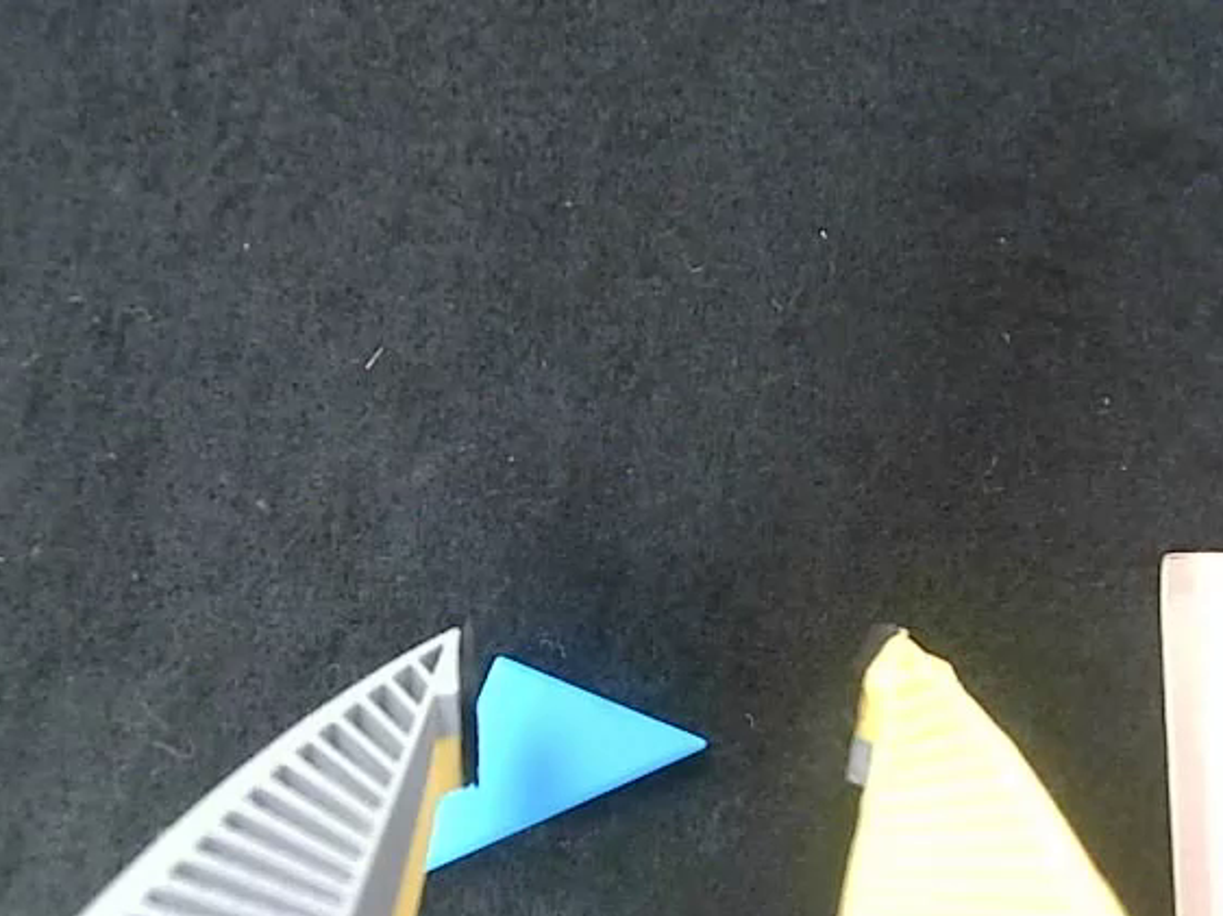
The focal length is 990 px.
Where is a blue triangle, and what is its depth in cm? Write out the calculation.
Location: (560, 745)
Opposite edges: (500, 657), (568, 808)
Apparent span = √((568 - 500)² + (808 - 657)²) = 166 px
Actual span ≈ 2.5 cm
Depth = focal length × actual span / apparent span = 990 × 2.5 / 166 = 14.9 cm
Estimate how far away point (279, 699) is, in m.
0.152
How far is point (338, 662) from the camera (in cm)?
15.3
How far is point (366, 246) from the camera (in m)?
0.158
